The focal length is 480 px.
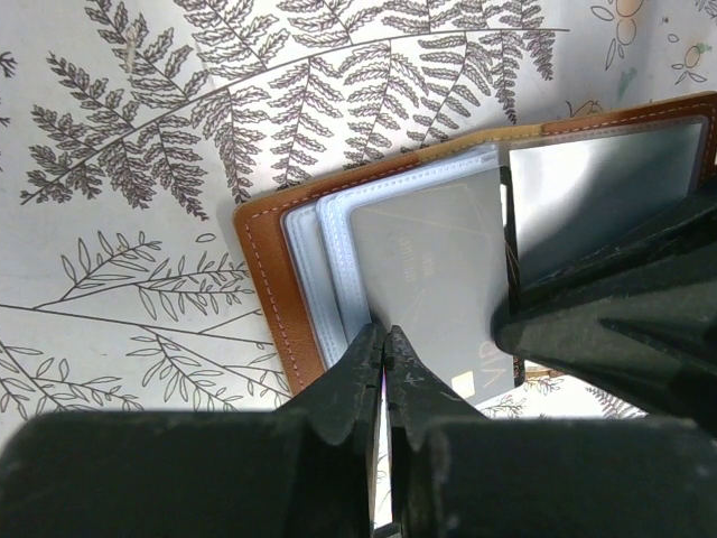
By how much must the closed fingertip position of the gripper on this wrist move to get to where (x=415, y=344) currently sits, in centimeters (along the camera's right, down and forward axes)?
(1.1, 0.5, 0.9)

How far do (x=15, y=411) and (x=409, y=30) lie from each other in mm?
148

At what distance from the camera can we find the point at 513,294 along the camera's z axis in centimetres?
16.4

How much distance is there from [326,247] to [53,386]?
81 mm

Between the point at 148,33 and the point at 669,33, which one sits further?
the point at 669,33

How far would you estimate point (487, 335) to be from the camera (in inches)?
6.56

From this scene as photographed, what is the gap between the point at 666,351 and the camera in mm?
140

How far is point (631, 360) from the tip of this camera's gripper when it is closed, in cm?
8.3

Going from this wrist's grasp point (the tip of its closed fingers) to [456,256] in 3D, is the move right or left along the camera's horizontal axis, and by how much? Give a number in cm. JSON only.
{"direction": "right", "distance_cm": 2.4}

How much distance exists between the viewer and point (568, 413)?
0.222 metres

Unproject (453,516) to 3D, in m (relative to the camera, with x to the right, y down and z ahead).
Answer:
(0.006, 0.015, 0.029)

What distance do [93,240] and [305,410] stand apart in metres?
0.078

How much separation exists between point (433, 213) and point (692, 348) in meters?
0.089

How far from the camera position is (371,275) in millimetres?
145

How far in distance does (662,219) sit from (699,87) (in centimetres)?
8.1

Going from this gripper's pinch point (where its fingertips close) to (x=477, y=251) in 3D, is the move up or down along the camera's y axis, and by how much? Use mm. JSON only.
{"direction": "up", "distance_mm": 26}

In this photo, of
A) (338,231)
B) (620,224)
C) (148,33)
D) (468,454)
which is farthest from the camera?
(620,224)

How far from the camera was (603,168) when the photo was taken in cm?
14.6

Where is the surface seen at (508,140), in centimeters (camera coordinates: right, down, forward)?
(4.6, -3.9, 14.6)

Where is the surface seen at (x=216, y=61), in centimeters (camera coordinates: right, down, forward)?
(-3.5, -5.1, 12.2)

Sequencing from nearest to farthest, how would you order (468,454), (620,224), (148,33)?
1. (468,454)
2. (148,33)
3. (620,224)

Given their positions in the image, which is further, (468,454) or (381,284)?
(381,284)

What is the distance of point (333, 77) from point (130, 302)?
8.2 cm

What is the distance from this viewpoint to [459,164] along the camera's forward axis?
0.142m

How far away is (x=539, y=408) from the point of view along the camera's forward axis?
0.213m

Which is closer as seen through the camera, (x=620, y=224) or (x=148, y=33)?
(x=148, y=33)

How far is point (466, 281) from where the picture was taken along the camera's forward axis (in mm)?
156
